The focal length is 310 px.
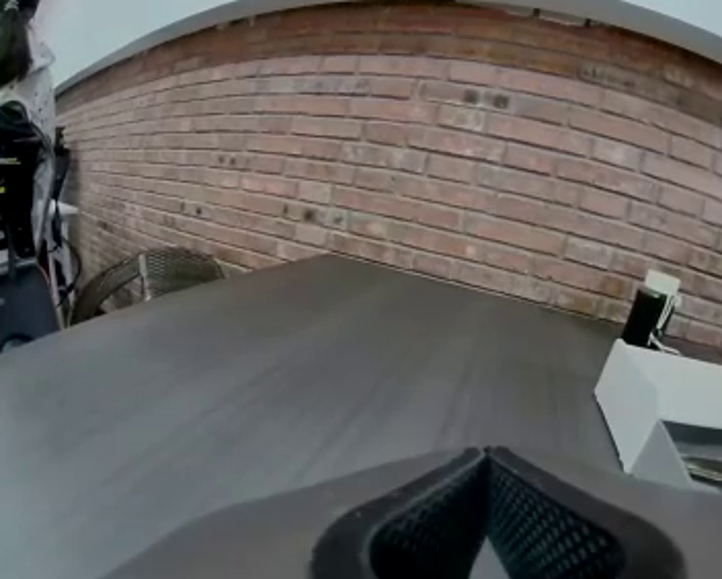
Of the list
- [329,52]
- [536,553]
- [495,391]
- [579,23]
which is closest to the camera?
[536,553]

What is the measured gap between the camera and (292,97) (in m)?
0.851

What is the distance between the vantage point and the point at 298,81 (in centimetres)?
83.2

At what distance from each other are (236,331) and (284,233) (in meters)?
0.574

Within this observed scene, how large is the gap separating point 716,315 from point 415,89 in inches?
36.85

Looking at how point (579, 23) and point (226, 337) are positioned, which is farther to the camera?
point (579, 23)

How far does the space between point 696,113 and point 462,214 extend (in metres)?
0.608

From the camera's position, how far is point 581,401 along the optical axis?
0.957 ft

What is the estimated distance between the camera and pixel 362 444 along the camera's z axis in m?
0.252

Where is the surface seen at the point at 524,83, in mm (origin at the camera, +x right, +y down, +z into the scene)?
(324, -471, 545)

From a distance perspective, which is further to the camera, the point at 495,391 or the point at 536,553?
the point at 495,391

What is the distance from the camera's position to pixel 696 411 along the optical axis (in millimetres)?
152

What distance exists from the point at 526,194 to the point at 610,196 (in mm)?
192

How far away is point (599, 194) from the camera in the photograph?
20.18 inches

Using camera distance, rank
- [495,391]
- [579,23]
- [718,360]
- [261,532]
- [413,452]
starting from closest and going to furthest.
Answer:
[261,532], [413,452], [495,391], [718,360], [579,23]

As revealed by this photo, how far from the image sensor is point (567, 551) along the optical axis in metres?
0.052

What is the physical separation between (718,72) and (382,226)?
918mm

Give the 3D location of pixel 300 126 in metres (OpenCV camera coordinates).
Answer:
(-0.190, -0.447, 0.854)

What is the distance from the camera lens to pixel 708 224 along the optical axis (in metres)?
0.387

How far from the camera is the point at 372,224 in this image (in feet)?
2.634

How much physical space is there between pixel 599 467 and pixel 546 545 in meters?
0.228

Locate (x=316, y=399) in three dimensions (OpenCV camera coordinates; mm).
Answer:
(-46, 105, 307)

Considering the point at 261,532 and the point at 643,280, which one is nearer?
the point at 261,532
